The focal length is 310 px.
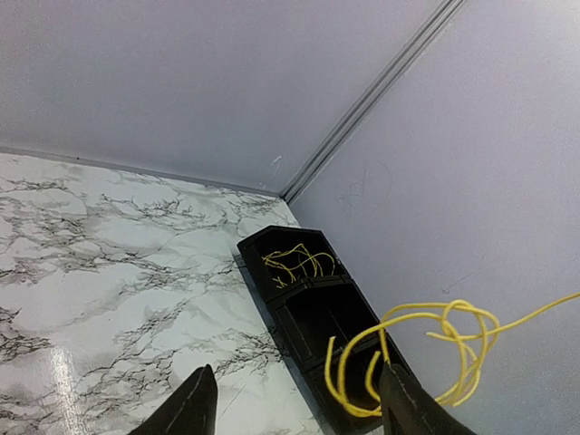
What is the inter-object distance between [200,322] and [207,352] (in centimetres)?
4.5

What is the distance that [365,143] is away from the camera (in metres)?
0.714

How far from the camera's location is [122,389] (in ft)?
0.852

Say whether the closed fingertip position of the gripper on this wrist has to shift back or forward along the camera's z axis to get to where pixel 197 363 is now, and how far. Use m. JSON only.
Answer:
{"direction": "forward", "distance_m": 0.249}

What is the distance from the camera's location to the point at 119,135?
18.65 inches

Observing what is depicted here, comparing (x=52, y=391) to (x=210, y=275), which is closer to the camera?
(x=52, y=391)

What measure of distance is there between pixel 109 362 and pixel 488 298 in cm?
62.1

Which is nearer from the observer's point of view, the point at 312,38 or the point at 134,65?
the point at 134,65

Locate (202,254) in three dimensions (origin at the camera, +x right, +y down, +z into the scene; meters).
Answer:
(-0.153, 0.050, 0.485)

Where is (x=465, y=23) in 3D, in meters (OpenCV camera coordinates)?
(0.398, -0.471, 0.537)

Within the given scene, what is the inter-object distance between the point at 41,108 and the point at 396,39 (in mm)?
727

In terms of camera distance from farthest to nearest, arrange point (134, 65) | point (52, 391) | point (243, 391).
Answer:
point (134, 65), point (243, 391), point (52, 391)

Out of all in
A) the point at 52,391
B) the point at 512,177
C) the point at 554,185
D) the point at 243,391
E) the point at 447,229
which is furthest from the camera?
the point at 447,229

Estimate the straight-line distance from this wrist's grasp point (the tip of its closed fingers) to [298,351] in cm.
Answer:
34.8

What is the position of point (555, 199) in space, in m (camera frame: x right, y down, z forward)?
(0.476, -0.044, 0.422)

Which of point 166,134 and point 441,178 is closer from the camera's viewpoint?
point 166,134

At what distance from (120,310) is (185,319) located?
90 mm

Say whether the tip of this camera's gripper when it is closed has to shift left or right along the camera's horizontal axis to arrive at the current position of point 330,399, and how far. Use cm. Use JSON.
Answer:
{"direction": "right", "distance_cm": 4.7}

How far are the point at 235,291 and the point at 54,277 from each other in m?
0.273

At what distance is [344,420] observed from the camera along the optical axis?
1.162ft

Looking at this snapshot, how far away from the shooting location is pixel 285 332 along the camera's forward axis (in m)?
0.429

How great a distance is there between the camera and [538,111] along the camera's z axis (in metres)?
0.441

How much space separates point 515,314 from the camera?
0.459 meters

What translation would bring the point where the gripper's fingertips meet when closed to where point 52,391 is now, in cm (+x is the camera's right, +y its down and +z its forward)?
(-24.3, 11.3, 11.2)

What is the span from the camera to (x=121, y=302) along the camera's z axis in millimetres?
334

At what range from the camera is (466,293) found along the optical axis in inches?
20.91

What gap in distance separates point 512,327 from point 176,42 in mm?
774
